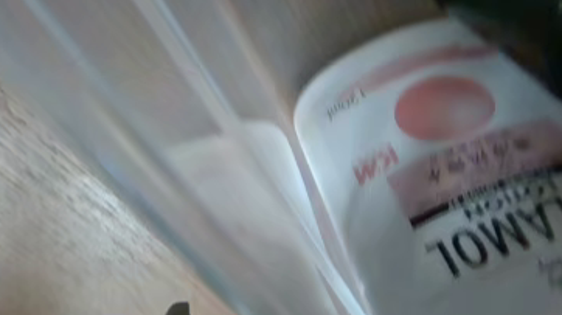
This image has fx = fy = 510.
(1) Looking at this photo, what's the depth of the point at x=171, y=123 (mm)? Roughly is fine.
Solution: 159 millimetres
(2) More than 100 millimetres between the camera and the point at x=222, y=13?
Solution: yep
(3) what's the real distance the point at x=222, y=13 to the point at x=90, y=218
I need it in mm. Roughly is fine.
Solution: 90 millimetres
